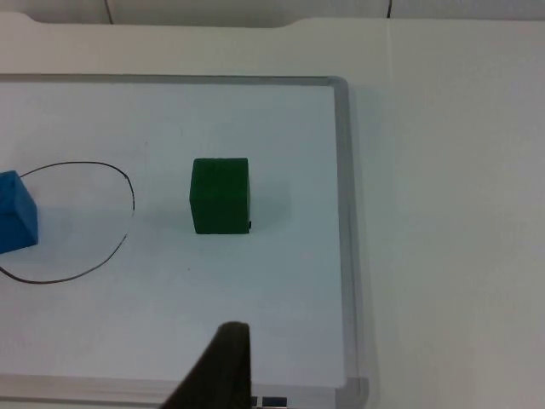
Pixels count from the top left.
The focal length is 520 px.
<question>To crop this photo so the blue cube @ [15, 214] is cut out but the green cube @ [220, 194] stays in, which side should be trimmed: left or right?</question>
<answer>left</answer>
<question>If the green cube @ [220, 194] and the blue cube @ [15, 214] swapped places, which one would move rightward in the picture, the green cube @ [220, 194] or the blue cube @ [15, 214]?</question>
<answer>the blue cube</answer>
